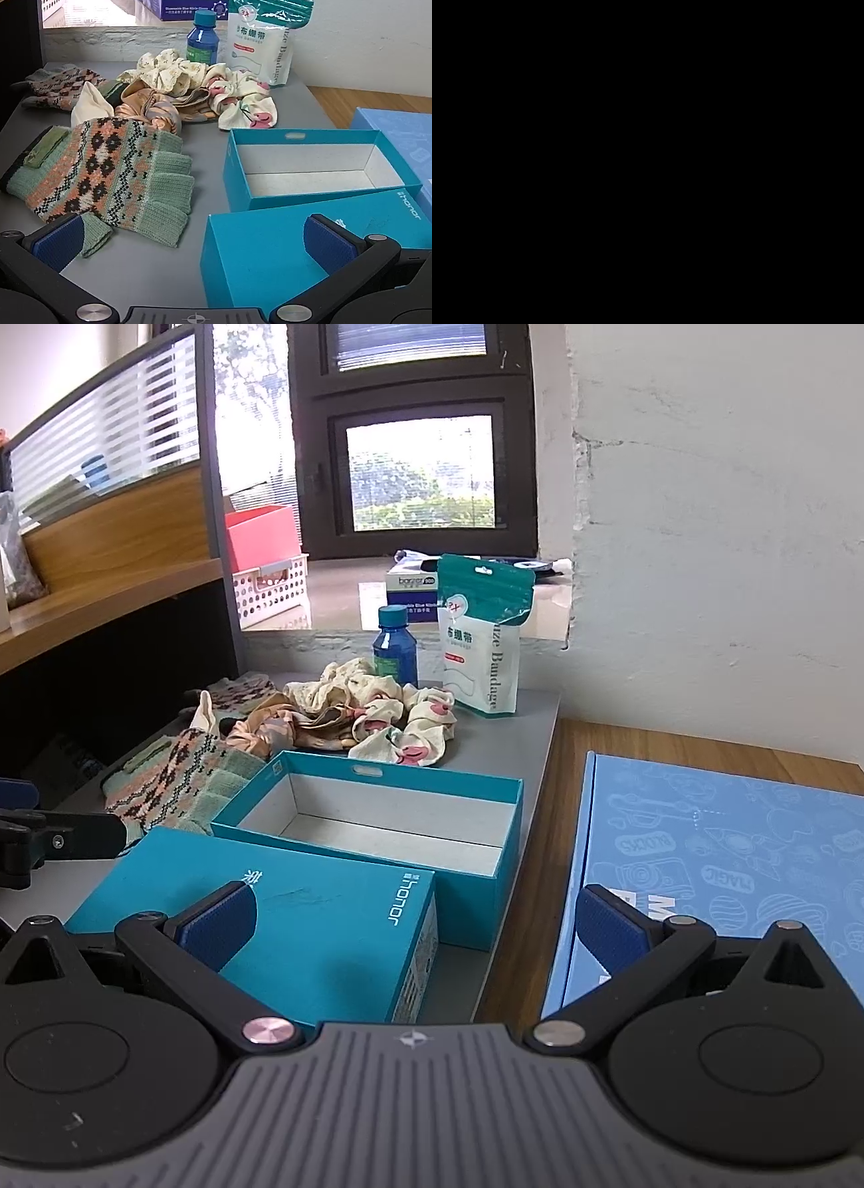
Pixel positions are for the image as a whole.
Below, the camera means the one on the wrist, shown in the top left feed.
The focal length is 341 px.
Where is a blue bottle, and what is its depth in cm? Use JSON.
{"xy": [203, 39], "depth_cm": 43.4}
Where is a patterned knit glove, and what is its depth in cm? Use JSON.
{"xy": [103, 175], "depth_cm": 26.7}
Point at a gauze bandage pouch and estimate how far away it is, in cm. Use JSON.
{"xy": [265, 29], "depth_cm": 43.4}
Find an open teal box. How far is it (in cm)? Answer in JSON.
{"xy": [312, 171], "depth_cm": 31.7}
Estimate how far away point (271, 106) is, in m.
0.396
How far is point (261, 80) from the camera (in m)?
0.471
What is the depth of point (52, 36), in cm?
50.1
